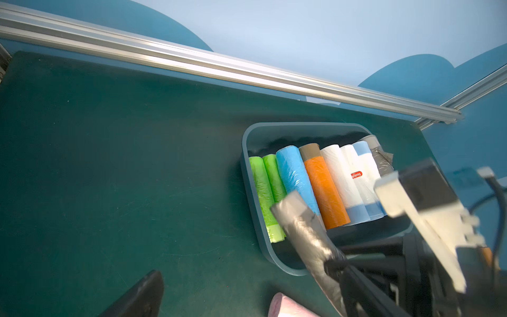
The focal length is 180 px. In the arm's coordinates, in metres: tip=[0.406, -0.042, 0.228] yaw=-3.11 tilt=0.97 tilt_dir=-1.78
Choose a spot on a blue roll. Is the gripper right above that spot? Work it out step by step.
Blue roll: at (295, 175)
Going straight down, the gripper lands at: (206, 268)
Gap right in the picture ≈ 0.123 m
Gap up in the picture ≈ 0.128 m
Picture right, in the arm's axes = (cos(yaw), sin(yaw)) = (cos(-3.11), sin(-3.11)) = (-1.000, -0.032)
Picture up, in the arm's axes = (-sin(yaw), cos(yaw)) = (0.032, -1.000)
Move = gap right × picture right + gap up × picture up = 0.123 × (-1.000, -0.032) + 0.128 × (0.032, -1.000) = (-0.119, -0.132) m
Target = tip + move = (0.406, -0.042) + (-0.119, -0.132) = (0.287, -0.174) m
Distance to move = √((-0.119)² + (-0.132)²) = 0.178 m
Lined up (within 0.02 m)? 0.178 ≥ 0.02, so no
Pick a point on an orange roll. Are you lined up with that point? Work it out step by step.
Orange roll: at (326, 192)
Going straight down, the gripper lands at: (206, 268)
Gap right in the picture ≈ 0.177 m
Gap up in the picture ≈ 0.104 m
Picture right, in the arm's axes = (cos(yaw), sin(yaw)) = (cos(-3.11), sin(-3.11)) = (-1.000, -0.032)
Picture up, in the arm's axes = (-sin(yaw), cos(yaw)) = (0.032, -1.000)
Move = gap right × picture right + gap up × picture up = 0.177 × (-1.000, -0.032) + 0.104 × (0.032, -1.000) = (-0.174, -0.110) m
Target = tip + move = (0.406, -0.042) + (-0.174, -0.110) = (0.232, -0.152) m
Distance to move = √((-0.174)² + (-0.110)²) = 0.206 m
Lined up (within 0.02 m)? 0.206 ≥ 0.02, so no
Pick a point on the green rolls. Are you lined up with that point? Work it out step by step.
Green rolls: at (264, 189)
Going straight down, the gripper lands at: (206, 268)
Gap right in the picture ≈ 0.084 m
Gap up in the picture ≈ 0.115 m
Picture right, in the arm's axes = (cos(yaw), sin(yaw)) = (cos(-3.11), sin(-3.11)) = (-1.000, -0.032)
Picture up, in the arm's axes = (-sin(yaw), cos(yaw)) = (0.032, -1.000)
Move = gap right × picture right + gap up × picture up = 0.084 × (-1.000, -0.032) + 0.115 × (0.032, -1.000) = (-0.080, -0.118) m
Target = tip + move = (0.406, -0.042) + (-0.080, -0.118) = (0.326, -0.160) m
Distance to move = √((-0.080)² + (-0.118)²) = 0.143 m
Lined up (within 0.02 m)? 0.143 ≥ 0.02, so no
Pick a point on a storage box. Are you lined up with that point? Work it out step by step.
Storage box: at (245, 175)
Going straight down, the gripper lands at: (206, 268)
Gap right in the picture ≈ 0.046 m
Gap up in the picture ≈ 0.131 m
Picture right, in the arm's axes = (cos(yaw), sin(yaw)) = (cos(-3.11), sin(-3.11)) = (-1.000, -0.032)
Picture up, in the arm's axes = (-sin(yaw), cos(yaw)) = (0.032, -1.000)
Move = gap right × picture right + gap up × picture up = 0.046 × (-1.000, -0.032) + 0.131 × (0.032, -1.000) = (-0.042, -0.132) m
Target = tip + move = (0.406, -0.042) + (-0.042, -0.132) = (0.364, -0.174) m
Distance to move = √((-0.042)² + (-0.132)²) = 0.139 m
Lined up (within 0.02 m)? 0.139 ≥ 0.02, so no
